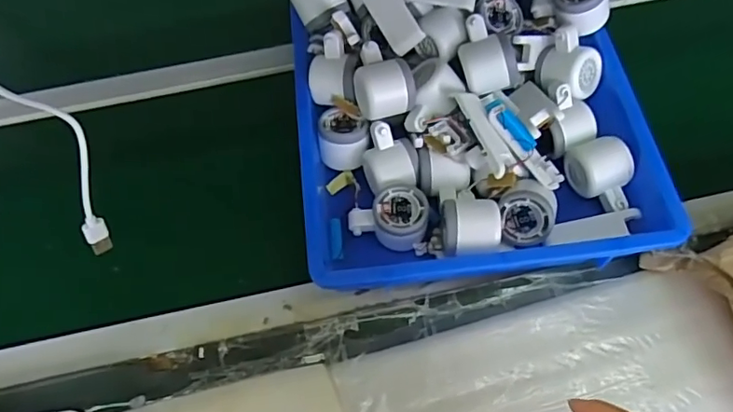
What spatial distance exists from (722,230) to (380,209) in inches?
14.46

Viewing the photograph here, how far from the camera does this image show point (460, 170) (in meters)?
0.583

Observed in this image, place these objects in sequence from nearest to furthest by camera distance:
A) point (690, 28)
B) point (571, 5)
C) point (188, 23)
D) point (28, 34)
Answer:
point (571, 5), point (28, 34), point (188, 23), point (690, 28)

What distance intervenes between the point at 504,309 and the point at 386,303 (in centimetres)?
12.1

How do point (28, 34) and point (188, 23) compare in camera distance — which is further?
point (188, 23)

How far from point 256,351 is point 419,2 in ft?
1.367

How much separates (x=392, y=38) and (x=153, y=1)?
1.685 feet

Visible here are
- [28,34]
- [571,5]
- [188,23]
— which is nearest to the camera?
[571,5]

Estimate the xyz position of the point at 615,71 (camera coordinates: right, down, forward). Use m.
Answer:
(0.279, -0.151, 0.605)

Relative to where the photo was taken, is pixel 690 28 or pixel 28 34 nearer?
pixel 28 34

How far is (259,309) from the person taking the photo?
0.569 m

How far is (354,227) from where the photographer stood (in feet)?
1.888

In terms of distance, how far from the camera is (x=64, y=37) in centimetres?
87.7

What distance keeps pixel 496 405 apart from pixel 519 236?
16.7 centimetres

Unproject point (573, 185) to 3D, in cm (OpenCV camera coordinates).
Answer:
(23.1, -2.3, 60.0)

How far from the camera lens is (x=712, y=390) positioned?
508 mm

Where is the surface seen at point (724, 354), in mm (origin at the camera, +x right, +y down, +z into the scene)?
(340, 141, 514)

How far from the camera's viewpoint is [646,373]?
51.7 centimetres

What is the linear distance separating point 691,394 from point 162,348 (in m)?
0.524

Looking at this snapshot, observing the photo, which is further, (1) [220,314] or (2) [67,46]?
(2) [67,46]

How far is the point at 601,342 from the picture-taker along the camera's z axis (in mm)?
533

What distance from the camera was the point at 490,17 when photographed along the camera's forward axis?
0.616m

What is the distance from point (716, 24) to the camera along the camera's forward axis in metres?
1.113
